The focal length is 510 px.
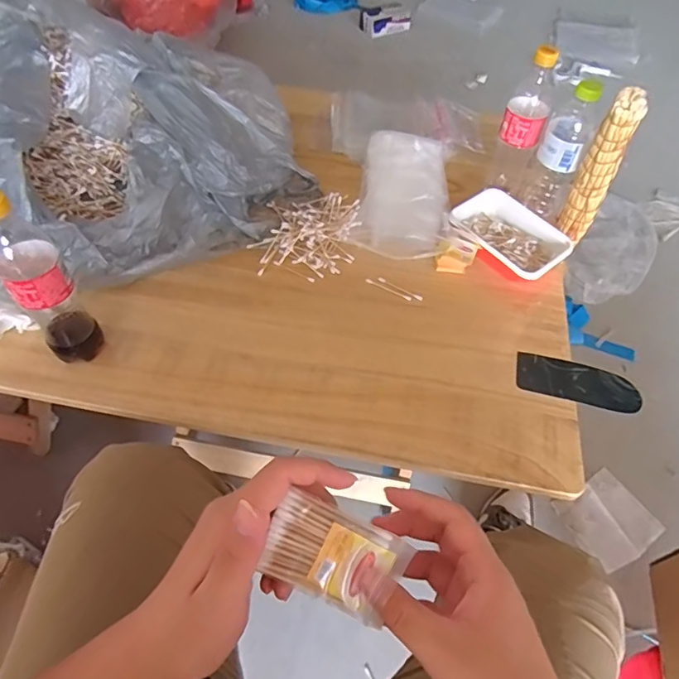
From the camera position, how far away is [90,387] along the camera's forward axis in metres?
0.664

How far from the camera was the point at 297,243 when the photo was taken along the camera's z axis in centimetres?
80.0

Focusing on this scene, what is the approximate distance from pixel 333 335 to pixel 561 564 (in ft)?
1.256

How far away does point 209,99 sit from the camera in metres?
0.825

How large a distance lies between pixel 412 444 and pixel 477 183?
1.811 feet

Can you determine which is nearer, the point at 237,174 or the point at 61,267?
the point at 61,267

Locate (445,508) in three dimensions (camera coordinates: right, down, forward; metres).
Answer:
(0.069, 0.110, 0.335)

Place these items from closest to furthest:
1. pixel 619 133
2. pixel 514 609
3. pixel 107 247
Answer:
pixel 514 609 < pixel 619 133 < pixel 107 247

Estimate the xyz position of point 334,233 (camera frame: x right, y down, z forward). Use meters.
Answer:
(-0.007, -0.166, 0.804)

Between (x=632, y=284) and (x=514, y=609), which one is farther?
(x=632, y=284)

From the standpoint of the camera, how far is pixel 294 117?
1.059m

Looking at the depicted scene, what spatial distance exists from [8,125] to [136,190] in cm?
35.8

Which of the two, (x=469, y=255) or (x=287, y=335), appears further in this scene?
(x=469, y=255)

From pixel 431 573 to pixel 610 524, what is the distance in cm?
92.2

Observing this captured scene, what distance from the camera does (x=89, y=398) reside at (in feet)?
2.150

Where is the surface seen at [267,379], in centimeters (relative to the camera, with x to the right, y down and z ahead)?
(-9.4, 5.2, 66.7)

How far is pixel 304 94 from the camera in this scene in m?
1.093

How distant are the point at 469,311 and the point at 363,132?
0.492 metres

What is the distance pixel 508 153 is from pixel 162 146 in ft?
1.833

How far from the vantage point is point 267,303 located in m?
0.738

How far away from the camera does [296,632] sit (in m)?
0.982

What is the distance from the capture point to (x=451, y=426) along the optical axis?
2.084 feet

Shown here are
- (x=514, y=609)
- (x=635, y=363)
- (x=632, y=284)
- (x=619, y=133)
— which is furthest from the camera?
(x=632, y=284)
